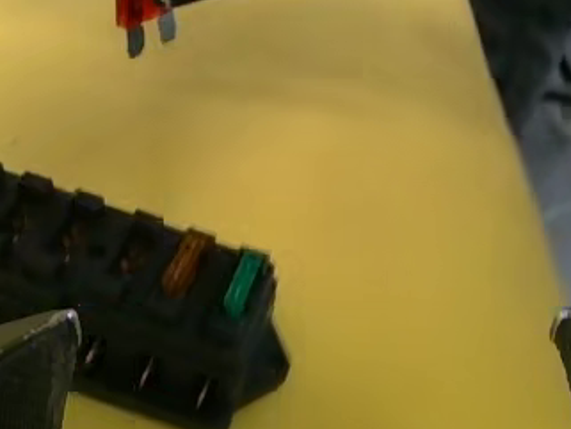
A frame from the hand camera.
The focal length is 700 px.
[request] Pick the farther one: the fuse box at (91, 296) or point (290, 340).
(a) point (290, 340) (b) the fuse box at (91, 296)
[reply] a
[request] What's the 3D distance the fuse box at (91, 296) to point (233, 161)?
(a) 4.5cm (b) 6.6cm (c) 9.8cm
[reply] c
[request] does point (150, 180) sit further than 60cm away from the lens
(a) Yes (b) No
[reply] b
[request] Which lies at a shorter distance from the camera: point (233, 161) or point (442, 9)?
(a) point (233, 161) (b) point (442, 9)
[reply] a
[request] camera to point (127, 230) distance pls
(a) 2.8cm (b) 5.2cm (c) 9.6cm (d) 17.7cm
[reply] d
